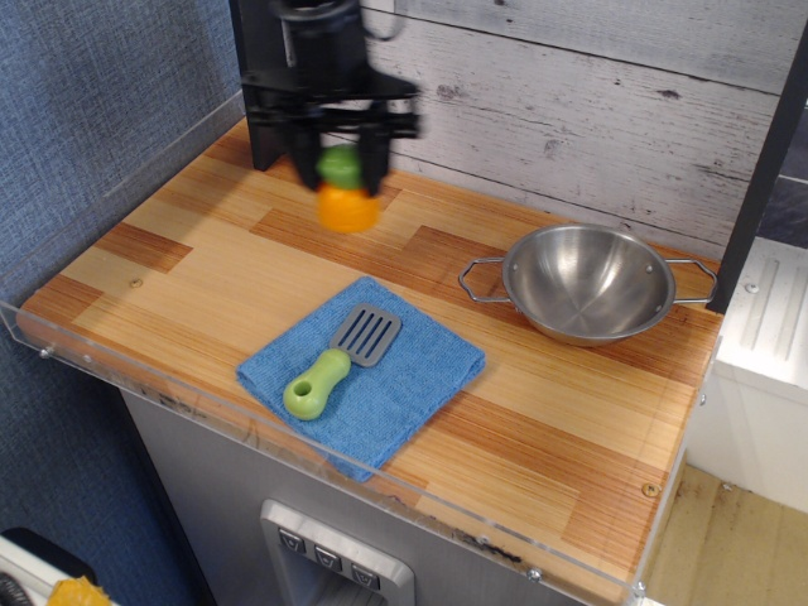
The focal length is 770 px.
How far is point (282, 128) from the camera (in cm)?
43.7
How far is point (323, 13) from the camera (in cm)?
38.3
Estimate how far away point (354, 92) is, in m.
0.414
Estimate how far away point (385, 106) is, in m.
0.424
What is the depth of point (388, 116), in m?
0.428
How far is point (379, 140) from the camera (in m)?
0.425
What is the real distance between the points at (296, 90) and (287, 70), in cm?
2.5
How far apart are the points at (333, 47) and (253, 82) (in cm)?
6.2
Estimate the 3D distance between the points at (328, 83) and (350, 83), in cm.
1.2
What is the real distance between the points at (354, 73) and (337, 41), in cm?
2.9
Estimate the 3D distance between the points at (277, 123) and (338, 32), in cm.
6.9
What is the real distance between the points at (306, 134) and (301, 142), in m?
0.008
